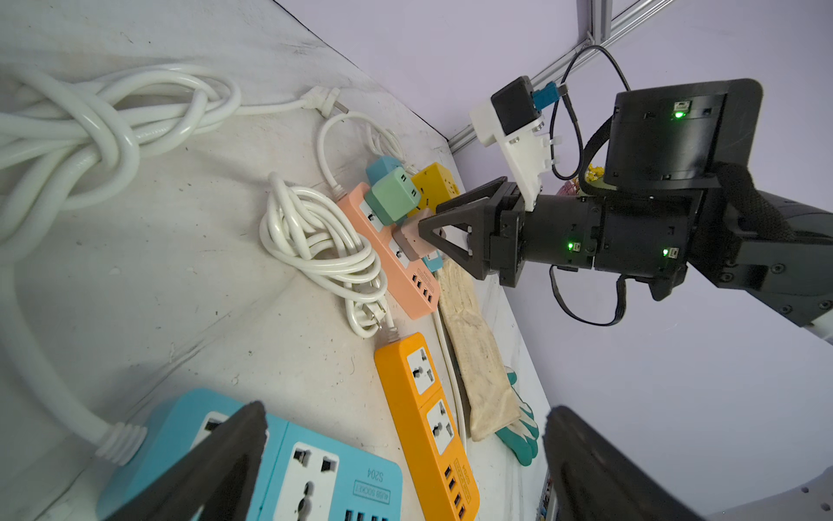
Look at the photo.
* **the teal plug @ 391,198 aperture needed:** 5 cm
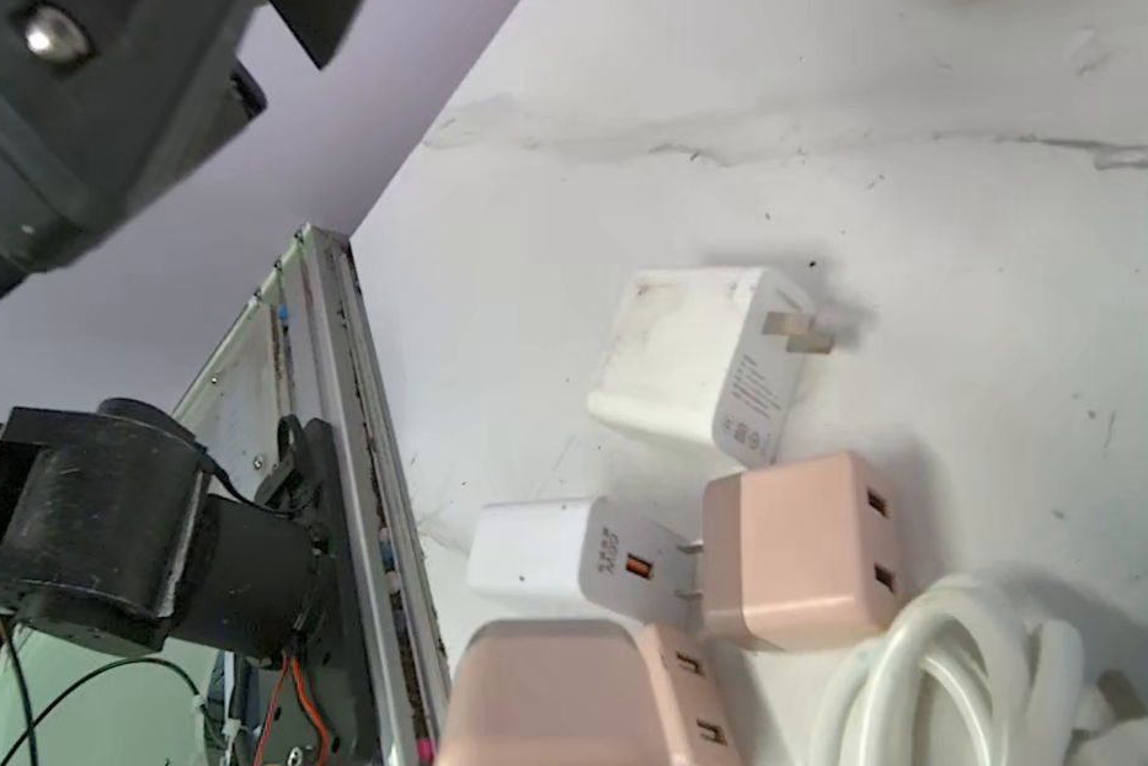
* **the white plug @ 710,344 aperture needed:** 6 cm
